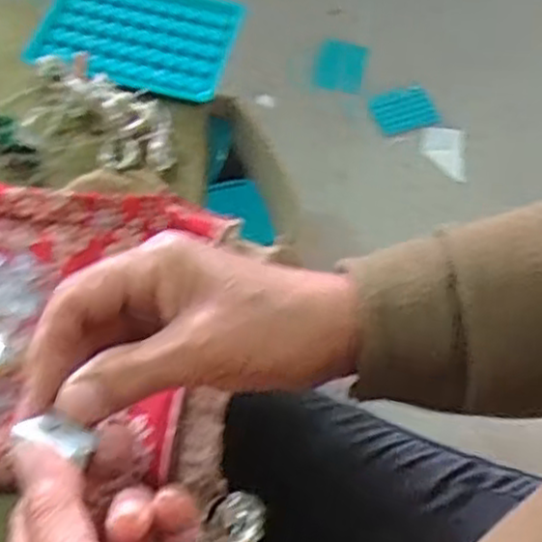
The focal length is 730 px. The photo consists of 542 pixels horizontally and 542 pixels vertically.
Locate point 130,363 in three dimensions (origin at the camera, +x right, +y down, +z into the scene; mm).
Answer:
(-53, 35, 275)

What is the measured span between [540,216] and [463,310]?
5.8 centimetres

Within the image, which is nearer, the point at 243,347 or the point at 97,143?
the point at 243,347

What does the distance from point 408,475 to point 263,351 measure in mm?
199

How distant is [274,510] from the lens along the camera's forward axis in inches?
17.35

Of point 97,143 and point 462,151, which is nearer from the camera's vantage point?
point 97,143

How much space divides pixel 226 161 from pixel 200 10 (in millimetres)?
590

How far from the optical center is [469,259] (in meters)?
0.301

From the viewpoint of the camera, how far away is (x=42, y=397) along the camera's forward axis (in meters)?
0.285

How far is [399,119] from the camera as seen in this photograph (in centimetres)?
136.3

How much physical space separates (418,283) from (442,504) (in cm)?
18.6

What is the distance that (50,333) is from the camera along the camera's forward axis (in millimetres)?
284

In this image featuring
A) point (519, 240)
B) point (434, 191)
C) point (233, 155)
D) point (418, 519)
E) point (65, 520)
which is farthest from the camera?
point (434, 191)

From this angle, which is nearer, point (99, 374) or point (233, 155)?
point (99, 374)

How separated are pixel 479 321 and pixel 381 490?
0.168 metres

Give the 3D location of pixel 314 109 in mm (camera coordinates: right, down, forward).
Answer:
(81, -301, 1354)

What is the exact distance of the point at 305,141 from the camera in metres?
1.313

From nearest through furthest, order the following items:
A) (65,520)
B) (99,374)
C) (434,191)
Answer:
(65,520) → (99,374) → (434,191)

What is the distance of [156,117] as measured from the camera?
45.7 centimetres

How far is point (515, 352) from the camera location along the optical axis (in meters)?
0.305

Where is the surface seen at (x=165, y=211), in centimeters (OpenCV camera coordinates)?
(-5.9, -3.4, 41.0)

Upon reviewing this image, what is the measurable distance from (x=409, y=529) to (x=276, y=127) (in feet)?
3.218

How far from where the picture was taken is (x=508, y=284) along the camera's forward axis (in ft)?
0.959
